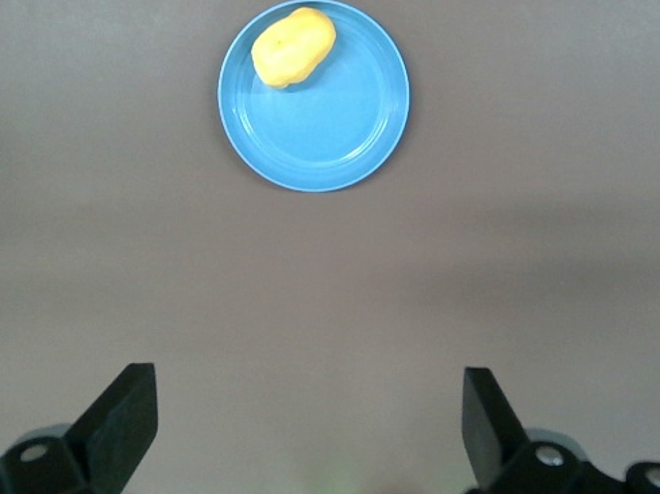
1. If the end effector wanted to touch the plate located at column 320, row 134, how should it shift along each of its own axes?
left 16 millimeters, up 69 millimeters and forward 415 millimeters
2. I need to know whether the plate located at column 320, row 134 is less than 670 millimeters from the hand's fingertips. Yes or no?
yes
